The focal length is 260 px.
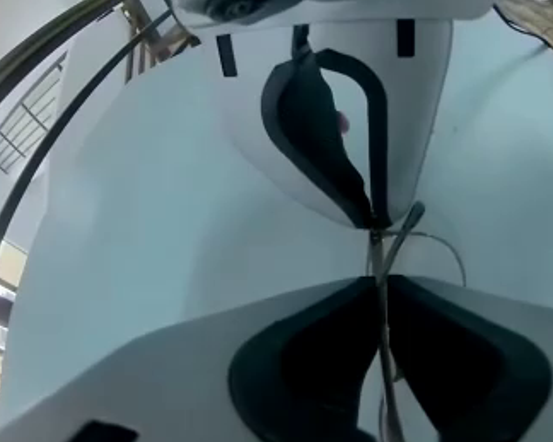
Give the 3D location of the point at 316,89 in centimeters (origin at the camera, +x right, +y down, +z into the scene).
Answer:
(1.7, -6.6, 11.9)

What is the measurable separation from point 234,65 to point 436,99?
9.0 cm

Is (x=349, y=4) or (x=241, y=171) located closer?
(x=349, y=4)

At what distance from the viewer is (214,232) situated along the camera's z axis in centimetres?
22.0

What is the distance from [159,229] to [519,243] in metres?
0.285

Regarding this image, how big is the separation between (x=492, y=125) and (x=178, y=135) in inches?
13.89

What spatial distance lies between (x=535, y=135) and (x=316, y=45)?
0.571 ft

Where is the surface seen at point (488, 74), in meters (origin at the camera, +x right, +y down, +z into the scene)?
(0.190, -0.134, 0.155)

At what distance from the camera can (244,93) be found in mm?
110

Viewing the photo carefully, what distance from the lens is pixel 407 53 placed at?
0.250 ft

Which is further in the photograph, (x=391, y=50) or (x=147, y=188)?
(x=147, y=188)

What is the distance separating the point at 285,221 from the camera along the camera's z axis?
0.629 feet

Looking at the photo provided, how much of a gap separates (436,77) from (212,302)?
0.191 metres

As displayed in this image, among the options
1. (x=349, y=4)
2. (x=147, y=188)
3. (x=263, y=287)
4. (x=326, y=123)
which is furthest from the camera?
(x=147, y=188)

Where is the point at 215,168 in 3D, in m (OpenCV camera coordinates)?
(-0.060, -0.049, 0.261)

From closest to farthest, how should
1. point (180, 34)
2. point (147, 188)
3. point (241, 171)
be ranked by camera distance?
point (241, 171)
point (147, 188)
point (180, 34)

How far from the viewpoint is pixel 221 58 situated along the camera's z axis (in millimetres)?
105

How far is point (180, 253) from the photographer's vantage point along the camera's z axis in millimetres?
228

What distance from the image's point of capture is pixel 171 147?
0.327 m

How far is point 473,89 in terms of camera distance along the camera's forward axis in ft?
0.519

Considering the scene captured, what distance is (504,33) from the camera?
16.4 centimetres

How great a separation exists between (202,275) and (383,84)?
0.179 meters
